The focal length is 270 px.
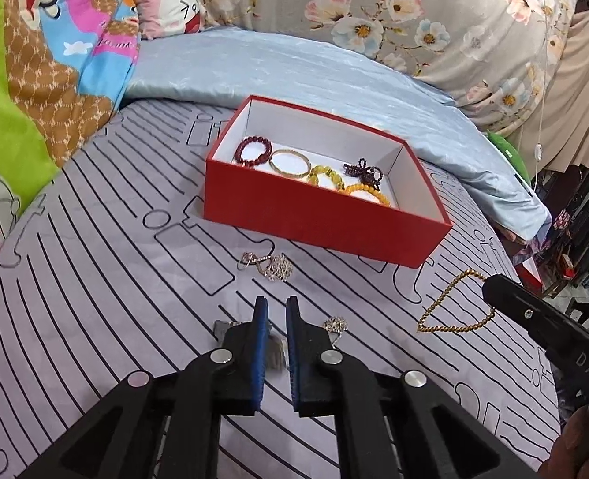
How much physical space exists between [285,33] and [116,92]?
2.987 feet

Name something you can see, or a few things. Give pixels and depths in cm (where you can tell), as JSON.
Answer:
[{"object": "silver watch", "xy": [274, 350], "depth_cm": 18.0}, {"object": "red box", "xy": [320, 222], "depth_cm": 23.3}, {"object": "gold bead bracelet", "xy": [452, 315]}]

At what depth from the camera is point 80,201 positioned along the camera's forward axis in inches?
8.15

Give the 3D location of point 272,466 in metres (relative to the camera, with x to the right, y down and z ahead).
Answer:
(-0.011, 0.140, 0.124)

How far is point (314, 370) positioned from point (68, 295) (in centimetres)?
19.3

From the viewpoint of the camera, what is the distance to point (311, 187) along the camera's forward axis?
20.5 cm

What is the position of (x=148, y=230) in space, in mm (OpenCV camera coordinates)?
(-127, -8, 212)

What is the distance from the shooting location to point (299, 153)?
1.173 feet

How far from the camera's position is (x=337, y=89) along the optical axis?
21.70 inches

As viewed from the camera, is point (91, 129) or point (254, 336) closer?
point (254, 336)

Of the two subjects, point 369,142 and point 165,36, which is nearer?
point 369,142

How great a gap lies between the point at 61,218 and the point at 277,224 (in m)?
0.212

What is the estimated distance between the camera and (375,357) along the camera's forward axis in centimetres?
19.6

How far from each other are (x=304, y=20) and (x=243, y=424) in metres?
1.265

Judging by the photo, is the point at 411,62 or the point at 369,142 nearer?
the point at 369,142

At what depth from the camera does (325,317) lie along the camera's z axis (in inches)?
8.25

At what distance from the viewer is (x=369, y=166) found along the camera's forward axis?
1.258ft

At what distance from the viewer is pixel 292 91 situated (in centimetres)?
45.2
